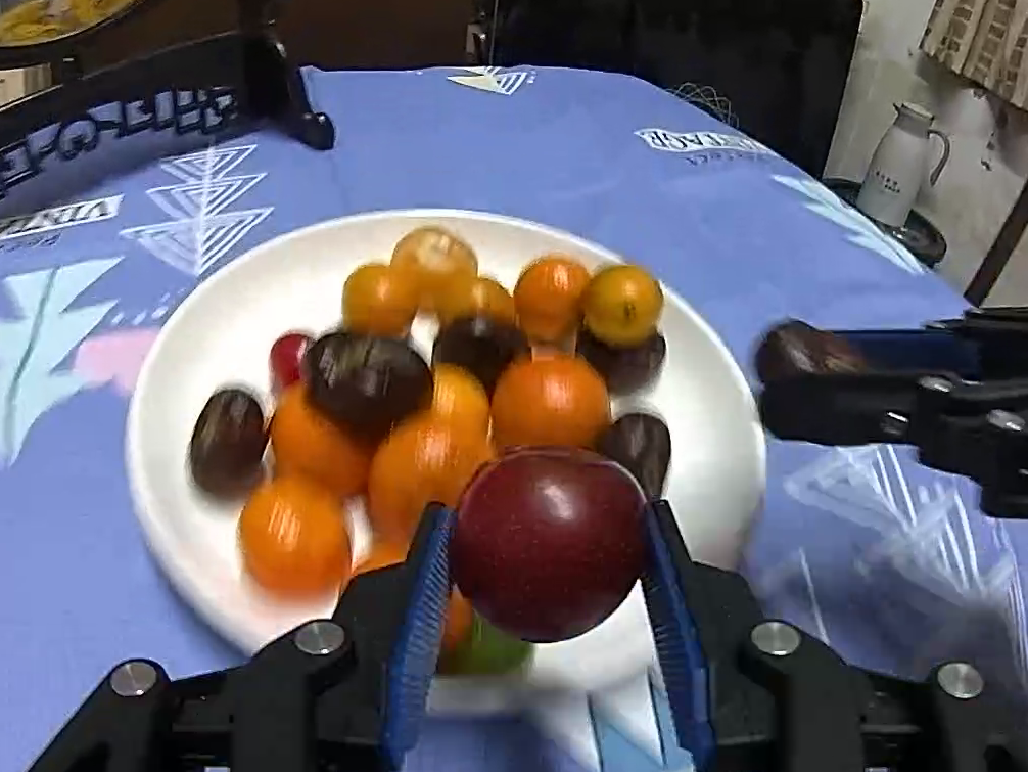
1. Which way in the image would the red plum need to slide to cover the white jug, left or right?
right
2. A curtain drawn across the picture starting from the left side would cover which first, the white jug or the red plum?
the red plum
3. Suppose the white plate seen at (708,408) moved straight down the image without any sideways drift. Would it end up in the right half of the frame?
yes
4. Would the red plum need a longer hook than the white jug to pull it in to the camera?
no
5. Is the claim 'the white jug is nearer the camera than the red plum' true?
no
